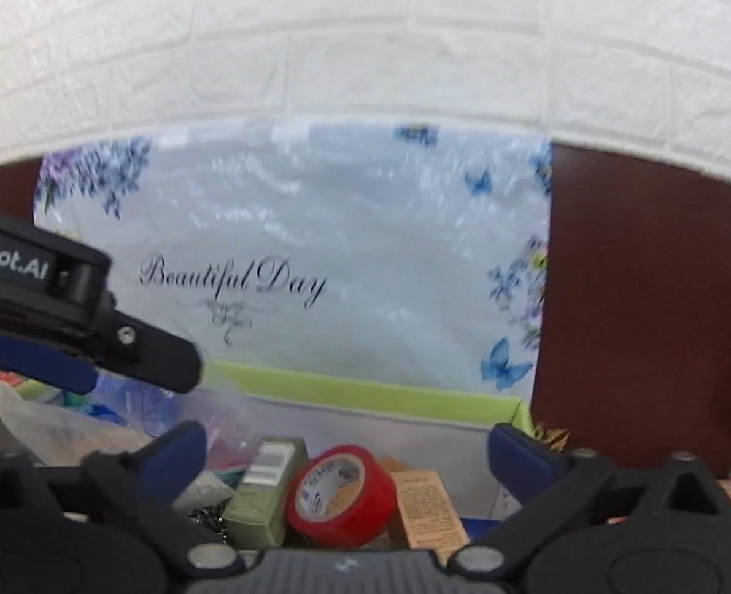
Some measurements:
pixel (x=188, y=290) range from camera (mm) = 353
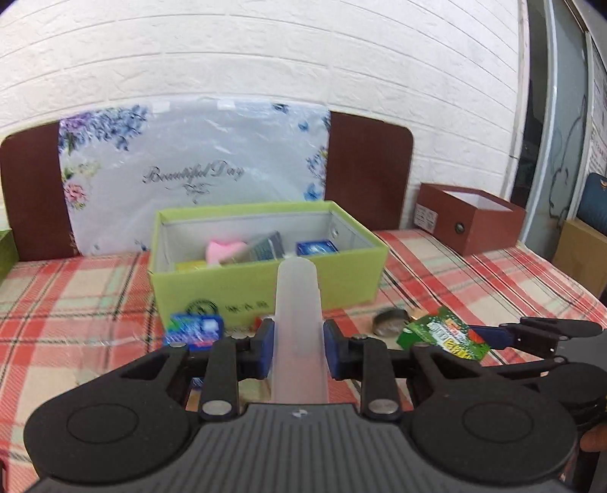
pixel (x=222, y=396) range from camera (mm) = 65
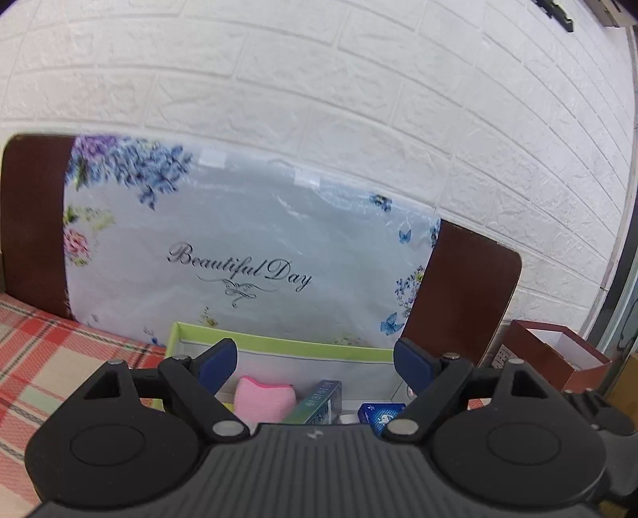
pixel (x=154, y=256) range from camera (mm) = 308
